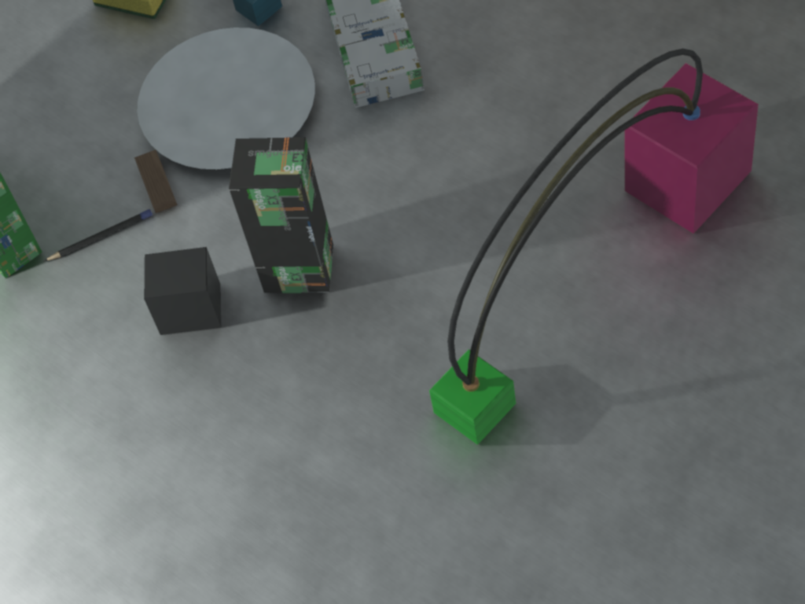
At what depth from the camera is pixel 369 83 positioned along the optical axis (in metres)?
1.975

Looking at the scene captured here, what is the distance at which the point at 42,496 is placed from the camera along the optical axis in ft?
5.828

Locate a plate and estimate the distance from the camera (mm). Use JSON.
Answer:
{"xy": [224, 95], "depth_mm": 2034}

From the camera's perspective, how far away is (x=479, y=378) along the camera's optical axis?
68.21 inches

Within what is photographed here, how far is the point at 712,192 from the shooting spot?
6.010 feet

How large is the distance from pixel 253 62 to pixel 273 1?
0.087 meters

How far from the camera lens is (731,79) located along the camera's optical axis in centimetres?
196.7

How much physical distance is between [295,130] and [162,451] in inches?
16.73

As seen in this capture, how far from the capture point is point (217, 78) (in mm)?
2050

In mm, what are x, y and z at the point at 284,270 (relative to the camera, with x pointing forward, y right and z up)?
(1837, -127, 35)

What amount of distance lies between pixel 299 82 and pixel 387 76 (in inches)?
4.51

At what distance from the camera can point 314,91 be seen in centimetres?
200.6

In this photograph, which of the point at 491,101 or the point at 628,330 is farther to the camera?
the point at 491,101

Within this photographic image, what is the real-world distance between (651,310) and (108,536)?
61.9cm

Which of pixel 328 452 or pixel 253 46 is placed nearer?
pixel 328 452

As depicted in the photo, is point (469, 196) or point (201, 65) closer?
point (469, 196)

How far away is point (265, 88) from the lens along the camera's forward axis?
6.670ft

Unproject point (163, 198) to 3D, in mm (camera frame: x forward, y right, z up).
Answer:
(1947, -275, 119)
